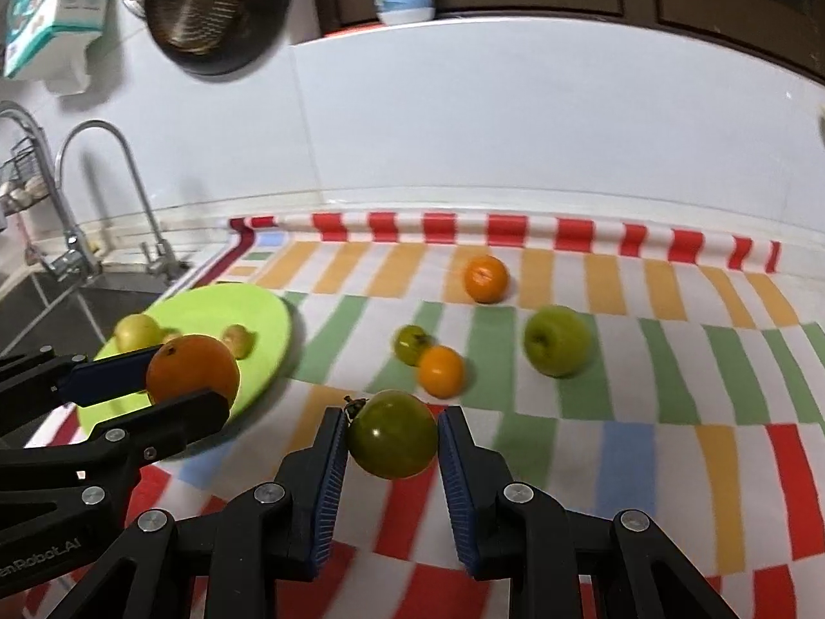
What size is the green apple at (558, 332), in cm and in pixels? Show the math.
Actual span ≈ 4.9 cm
Opposite edges: (550, 377), (564, 306)
Span in the image = √((564 - 550)² + (377 - 306)²) = 72 px
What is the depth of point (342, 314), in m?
0.362
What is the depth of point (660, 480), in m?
0.182
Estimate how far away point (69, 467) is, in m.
0.078
